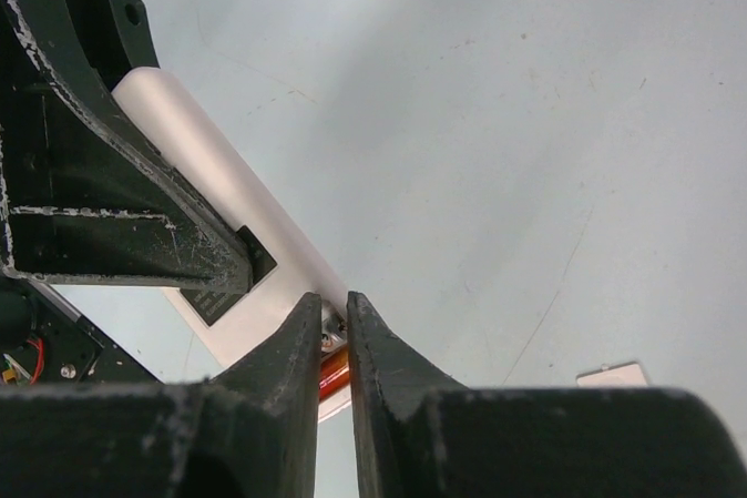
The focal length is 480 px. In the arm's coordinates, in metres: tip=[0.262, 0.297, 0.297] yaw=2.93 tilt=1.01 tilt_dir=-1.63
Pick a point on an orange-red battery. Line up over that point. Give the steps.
Orange-red battery: pixel (336, 369)
Spot straight below the gripper: (410, 299)
Error right in the picture ~ -0.001 m
Error up in the picture ~ -0.024 m
Picture right, in the arm's axes = (cos(yaw), sin(yaw)) = (cos(2.93), sin(2.93)) = (-0.978, 0.210)
Picture up, in the arm's axes = (-sin(yaw), cos(yaw)) = (-0.210, -0.978)
Move = error right * picture right + error up * picture up = -0.001 * (-0.978, 0.210) + (-0.024) * (-0.210, -0.978) = (0.006, 0.023) m
Target = tip + move = (0.262, 0.297) + (0.006, 0.023) = (0.268, 0.320) m
Length of the move = sqrt(0.006**2 + 0.023**2) = 0.024 m
Lined up before the move (within 0.02 m)? 0.024 >= 0.02, so no
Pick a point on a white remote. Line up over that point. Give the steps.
White remote: pixel (227, 215)
Spot straight below the gripper: (410, 299)
Error right in the picture ~ -0.033 m
Error up in the picture ~ 0.026 m
Picture right, in the arm's axes = (cos(yaw), sin(yaw)) = (cos(2.93), sin(2.93)) = (-0.978, 0.210)
Picture up, in the arm's axes = (-sin(yaw), cos(yaw)) = (-0.210, -0.978)
Move = error right * picture right + error up * picture up = -0.033 * (-0.978, 0.210) + 0.026 * (-0.210, -0.978) = (0.027, -0.032) m
Target = tip + move = (0.262, 0.297) + (0.027, -0.032) = (0.289, 0.265) m
Length of the move = sqrt(0.027**2 + (-0.032)**2) = 0.042 m
Lined up before the move (within 0.02 m)? 0.042 >= 0.02, so no
